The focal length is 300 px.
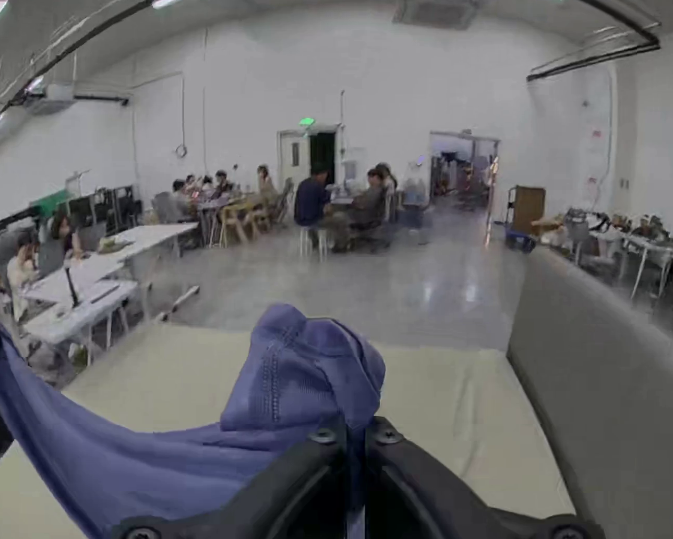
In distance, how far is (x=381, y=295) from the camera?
10.112ft

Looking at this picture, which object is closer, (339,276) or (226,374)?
(226,374)

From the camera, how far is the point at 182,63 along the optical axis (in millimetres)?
5803

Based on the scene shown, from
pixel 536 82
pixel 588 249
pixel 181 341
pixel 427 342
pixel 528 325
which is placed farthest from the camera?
pixel 536 82

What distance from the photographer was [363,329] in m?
2.478

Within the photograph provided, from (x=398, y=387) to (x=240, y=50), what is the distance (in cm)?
769.9

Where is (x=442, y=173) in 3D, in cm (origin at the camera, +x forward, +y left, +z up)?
(627.9, -238.8, 222.8)

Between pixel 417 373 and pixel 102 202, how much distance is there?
8.491 m

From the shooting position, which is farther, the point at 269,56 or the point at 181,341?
the point at 269,56

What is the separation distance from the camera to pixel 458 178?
6.245 metres

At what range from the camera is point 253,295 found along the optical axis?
3094 millimetres

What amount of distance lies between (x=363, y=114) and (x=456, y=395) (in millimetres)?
6284

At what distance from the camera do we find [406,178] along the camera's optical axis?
6.289 metres

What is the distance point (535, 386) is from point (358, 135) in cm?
624.5

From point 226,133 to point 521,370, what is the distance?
7338mm

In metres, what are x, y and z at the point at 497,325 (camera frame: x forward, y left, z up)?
(2.450, -1.491, -0.505)

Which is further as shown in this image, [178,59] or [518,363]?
[178,59]

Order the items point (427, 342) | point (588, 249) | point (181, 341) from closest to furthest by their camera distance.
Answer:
point (181, 341) → point (427, 342) → point (588, 249)

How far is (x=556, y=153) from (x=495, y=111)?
72.14 inches

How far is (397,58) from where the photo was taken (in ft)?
17.590

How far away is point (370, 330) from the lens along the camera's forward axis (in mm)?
2459

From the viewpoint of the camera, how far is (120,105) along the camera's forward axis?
628.8 centimetres

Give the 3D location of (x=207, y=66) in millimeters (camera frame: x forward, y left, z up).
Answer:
(5809, 3193, 5006)
